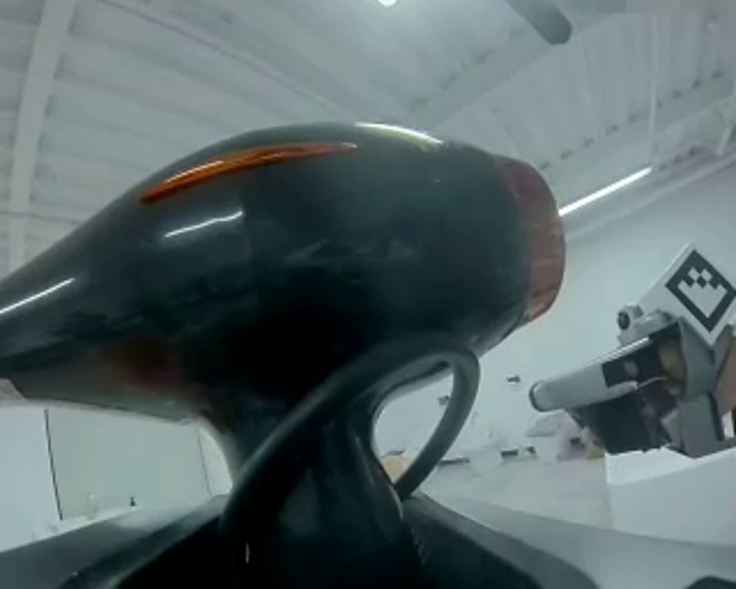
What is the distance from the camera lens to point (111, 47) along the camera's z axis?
3.117ft

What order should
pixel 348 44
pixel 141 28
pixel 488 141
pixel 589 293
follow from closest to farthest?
1. pixel 141 28
2. pixel 348 44
3. pixel 488 141
4. pixel 589 293

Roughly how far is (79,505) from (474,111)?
3953 millimetres

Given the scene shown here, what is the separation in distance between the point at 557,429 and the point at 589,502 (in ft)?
4.052

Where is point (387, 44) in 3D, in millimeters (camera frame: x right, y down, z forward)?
(110, -1119, 1406)

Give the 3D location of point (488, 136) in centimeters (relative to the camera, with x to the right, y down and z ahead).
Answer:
(83.1, -107.5, 226.5)

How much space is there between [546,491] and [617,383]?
3.152 metres

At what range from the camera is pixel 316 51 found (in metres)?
1.337

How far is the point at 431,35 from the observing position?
141.2 centimetres

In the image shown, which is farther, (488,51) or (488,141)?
(488,141)

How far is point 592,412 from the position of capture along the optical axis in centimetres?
28.6

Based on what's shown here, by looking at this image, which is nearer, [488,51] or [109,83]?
[109,83]

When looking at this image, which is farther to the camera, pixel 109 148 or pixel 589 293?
pixel 589 293

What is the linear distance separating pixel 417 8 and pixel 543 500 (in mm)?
3329

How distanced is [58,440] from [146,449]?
765 millimetres

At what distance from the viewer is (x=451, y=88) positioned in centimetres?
176.7

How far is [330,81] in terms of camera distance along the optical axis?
4.979ft

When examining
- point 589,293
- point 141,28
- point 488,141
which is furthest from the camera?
point 589,293

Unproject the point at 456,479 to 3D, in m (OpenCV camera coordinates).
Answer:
(1.069, 2.122, 3.690)

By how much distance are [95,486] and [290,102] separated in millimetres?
3093

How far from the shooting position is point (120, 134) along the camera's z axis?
132.6 cm

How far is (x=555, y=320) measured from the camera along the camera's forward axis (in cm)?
383.6

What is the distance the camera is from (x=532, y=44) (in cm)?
155.8
